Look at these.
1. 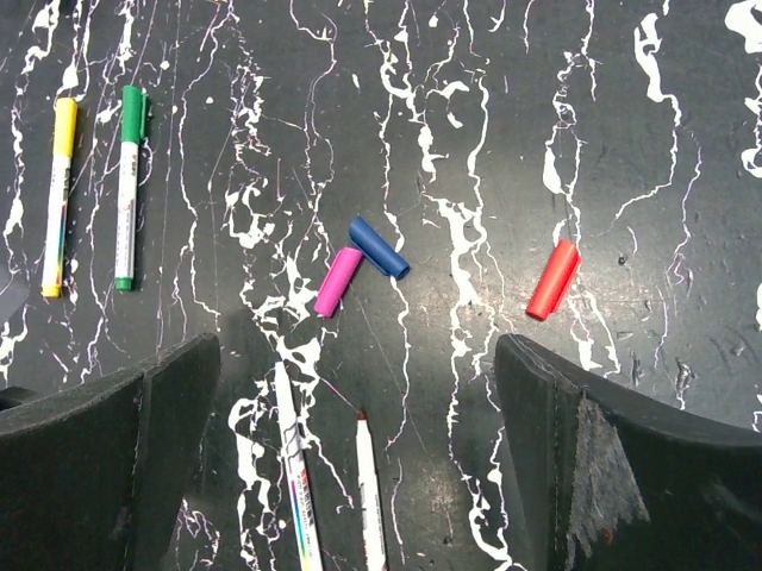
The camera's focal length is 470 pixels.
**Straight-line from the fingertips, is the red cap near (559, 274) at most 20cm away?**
Yes

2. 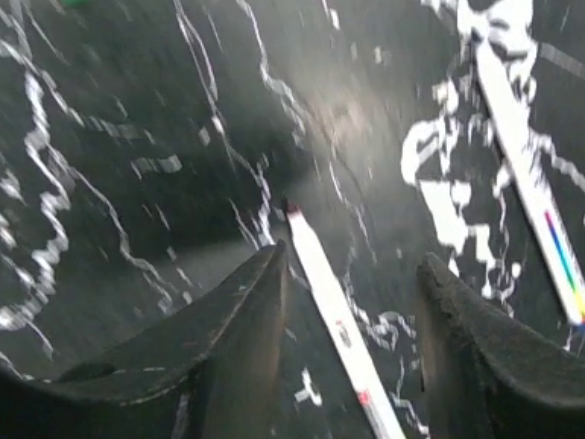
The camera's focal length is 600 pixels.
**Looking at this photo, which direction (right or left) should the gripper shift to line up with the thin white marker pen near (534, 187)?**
Right

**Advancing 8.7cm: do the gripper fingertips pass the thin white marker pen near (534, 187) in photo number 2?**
Yes

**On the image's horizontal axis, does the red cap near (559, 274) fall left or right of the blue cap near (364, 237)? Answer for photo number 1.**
Right

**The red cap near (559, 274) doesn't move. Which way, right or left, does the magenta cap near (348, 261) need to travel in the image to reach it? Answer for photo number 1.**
Right

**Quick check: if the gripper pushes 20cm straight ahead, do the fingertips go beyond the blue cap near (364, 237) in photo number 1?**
Yes

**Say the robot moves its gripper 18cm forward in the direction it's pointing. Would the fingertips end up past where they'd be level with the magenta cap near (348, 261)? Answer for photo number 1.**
Yes

